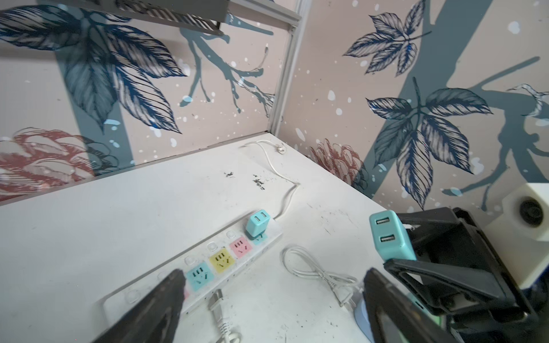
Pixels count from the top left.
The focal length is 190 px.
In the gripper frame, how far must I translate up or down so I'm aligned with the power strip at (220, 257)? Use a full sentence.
The TCP, moving up or down in the end effector's frame to center on the power strip at (220, 257), needs to go 20.2 cm down.
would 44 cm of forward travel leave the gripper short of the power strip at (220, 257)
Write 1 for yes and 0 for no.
0
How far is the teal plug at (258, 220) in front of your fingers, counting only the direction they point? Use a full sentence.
The teal plug at (258, 220) lies ahead of the gripper tips, along the gripper axis, by 23.0 cm.
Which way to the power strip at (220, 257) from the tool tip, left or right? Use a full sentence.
Relative to my fingers, the power strip at (220, 257) is on my left.
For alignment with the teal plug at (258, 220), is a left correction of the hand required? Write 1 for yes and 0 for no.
1
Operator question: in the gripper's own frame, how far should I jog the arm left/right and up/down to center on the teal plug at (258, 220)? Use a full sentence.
The alignment correction needed for the teal plug at (258, 220) in the end effector's frame is 2.5 cm left and 16.6 cm down.
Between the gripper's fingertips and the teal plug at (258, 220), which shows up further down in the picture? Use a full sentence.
In the picture, the gripper's fingertips appear further down.
